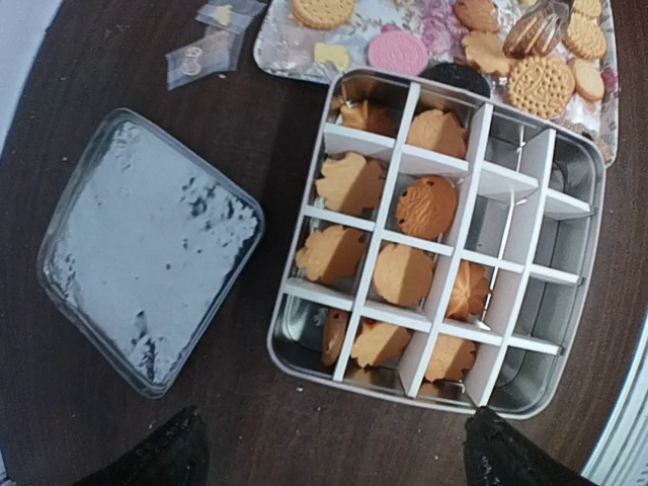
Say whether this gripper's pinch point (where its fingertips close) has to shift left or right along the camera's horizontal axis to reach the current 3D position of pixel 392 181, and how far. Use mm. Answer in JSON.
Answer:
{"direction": "right", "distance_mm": 31}

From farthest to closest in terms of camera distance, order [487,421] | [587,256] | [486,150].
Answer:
[486,150] > [587,256] > [487,421]

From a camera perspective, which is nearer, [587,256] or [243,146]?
[587,256]

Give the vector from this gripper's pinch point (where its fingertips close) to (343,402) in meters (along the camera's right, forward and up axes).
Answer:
(0.007, 0.146, -0.058)

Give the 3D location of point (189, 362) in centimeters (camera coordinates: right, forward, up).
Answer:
(-11.4, 24.7, -8.8)

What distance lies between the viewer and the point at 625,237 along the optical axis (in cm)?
21.7

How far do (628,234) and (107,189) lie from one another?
44.9cm

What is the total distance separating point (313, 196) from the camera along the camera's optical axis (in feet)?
0.656

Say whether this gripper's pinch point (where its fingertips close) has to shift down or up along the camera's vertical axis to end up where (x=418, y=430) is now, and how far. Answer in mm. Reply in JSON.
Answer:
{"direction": "down", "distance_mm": 85}

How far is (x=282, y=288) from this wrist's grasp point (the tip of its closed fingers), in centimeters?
10.0

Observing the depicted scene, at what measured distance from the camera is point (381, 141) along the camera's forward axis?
181 mm

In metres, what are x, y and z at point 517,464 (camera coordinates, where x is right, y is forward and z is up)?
(0.043, 0.061, -0.049)

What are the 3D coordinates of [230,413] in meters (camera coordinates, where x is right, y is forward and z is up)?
(-0.083, 0.246, -0.129)

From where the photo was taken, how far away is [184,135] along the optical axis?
0.794ft

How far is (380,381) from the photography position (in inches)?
7.90

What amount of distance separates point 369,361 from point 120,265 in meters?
0.212

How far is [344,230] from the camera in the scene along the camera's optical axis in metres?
0.206

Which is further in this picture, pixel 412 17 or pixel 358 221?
pixel 412 17

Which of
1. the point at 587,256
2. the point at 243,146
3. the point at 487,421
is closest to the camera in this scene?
the point at 487,421

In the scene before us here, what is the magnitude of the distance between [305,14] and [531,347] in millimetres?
274

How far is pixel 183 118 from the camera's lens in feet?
0.793

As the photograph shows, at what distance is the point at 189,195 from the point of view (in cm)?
24.0

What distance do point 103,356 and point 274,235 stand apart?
0.658 feet

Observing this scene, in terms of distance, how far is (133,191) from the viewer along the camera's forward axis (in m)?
0.244

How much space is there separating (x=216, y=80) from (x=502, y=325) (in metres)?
0.272

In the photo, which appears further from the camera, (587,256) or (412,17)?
(412,17)

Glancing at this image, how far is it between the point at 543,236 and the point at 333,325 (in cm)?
16.6
